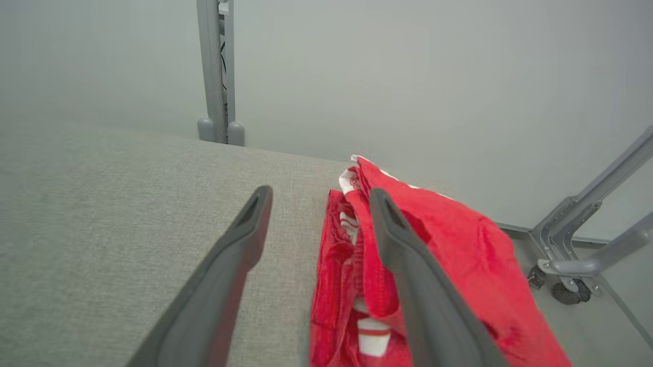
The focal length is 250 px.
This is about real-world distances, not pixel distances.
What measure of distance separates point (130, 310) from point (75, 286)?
4.4 cm

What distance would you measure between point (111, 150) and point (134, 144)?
0.024 meters

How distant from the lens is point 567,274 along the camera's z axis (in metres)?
0.638

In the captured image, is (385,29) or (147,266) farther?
(385,29)

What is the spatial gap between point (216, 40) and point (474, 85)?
545 mm

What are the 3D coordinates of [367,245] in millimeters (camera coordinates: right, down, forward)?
(26, 42, 157)

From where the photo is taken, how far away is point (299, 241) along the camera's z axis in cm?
23.2

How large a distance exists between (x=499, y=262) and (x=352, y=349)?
0.138 metres

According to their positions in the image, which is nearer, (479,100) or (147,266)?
(147,266)

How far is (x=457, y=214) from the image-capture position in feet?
0.736

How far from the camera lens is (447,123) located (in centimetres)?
58.9

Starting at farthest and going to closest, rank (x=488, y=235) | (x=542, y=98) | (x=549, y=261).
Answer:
(x=549, y=261), (x=542, y=98), (x=488, y=235)

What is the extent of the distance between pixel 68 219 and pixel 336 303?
229 mm

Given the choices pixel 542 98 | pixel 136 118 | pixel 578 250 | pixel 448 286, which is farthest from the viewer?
pixel 578 250

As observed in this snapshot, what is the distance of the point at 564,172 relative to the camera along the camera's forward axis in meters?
0.655

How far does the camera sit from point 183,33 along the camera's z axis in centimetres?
47.8

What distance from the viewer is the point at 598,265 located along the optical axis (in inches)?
24.49

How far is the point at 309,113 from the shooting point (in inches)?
23.08

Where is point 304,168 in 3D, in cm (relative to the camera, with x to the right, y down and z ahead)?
(-2.6, -1.3, 33.1)

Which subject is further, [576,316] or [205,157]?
[576,316]

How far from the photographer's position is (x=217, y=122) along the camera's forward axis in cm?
60.2

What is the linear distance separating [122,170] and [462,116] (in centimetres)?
63.4

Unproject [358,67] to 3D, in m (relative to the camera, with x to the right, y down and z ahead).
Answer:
(0.070, -0.232, 0.518)
